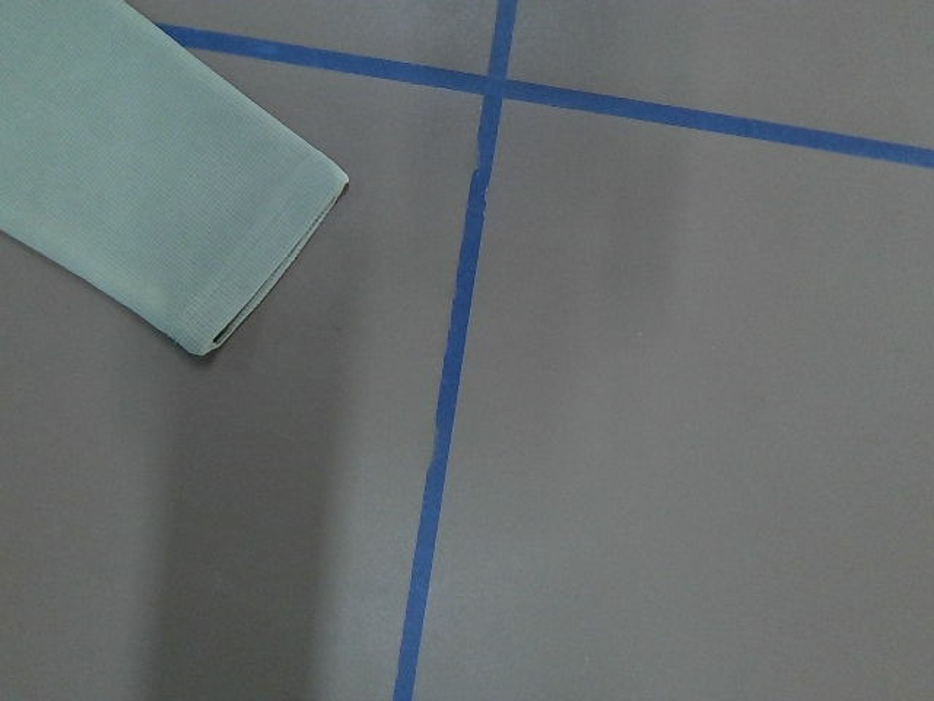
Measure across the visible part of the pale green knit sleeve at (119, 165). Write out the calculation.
True span ≈ 12.7 cm
Edge pixels: (50, 258), (197, 62)
Span in pixels = sqrt((197 - 50)^2 + (258 - 62)^2) = 245 px
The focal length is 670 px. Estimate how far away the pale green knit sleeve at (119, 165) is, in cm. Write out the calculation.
Distance from the camera = focal length * true span / span in pixels = 670 * 12.7 / 245 = 34.7 cm
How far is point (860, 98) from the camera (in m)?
0.37
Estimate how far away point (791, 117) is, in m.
0.36
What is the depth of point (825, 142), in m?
0.37
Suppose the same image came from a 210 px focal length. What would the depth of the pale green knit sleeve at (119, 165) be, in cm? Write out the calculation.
Distance from the camera = focal length * true span / span in pixels = 210 * 12.7 / 245 = 10.9 cm
